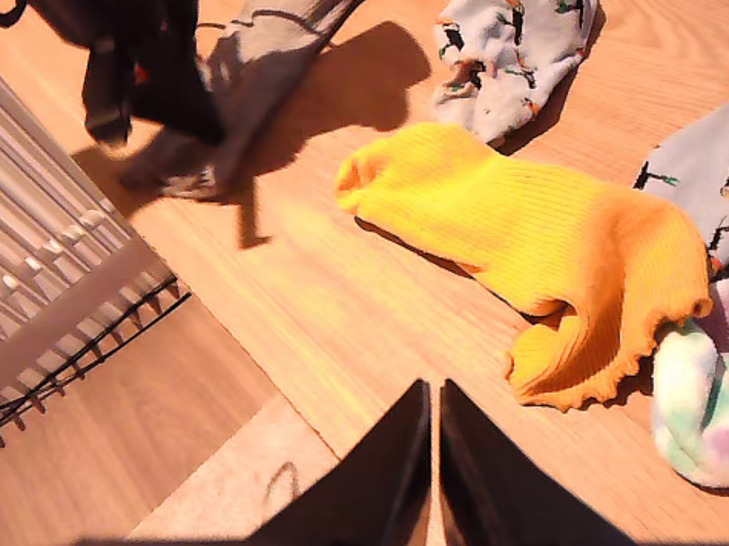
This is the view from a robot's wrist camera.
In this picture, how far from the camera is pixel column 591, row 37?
around 38.6 cm
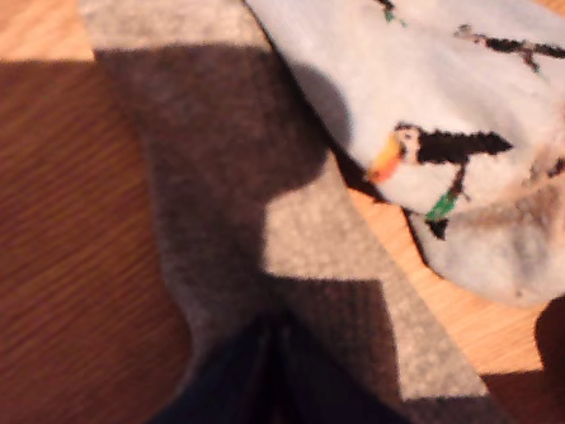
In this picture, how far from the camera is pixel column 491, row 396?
around 13.3 cm
